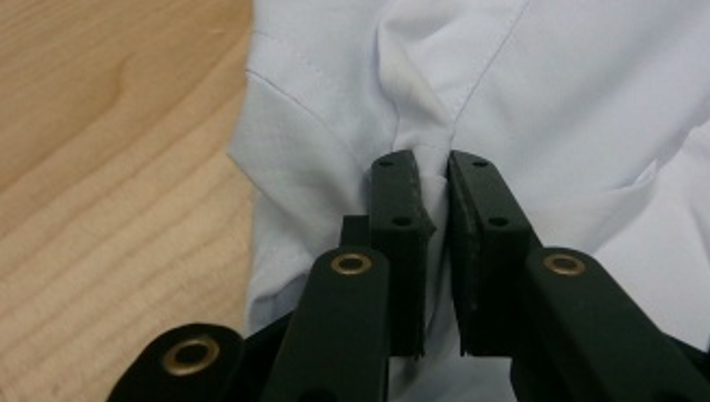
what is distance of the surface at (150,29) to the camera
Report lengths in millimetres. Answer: 151
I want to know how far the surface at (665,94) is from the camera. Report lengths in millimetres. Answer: 111
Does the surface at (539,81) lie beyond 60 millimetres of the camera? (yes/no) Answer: yes
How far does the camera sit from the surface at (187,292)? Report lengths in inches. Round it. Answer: 5
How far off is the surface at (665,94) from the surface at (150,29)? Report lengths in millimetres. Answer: 149
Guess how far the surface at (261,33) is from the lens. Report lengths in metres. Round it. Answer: 0.13
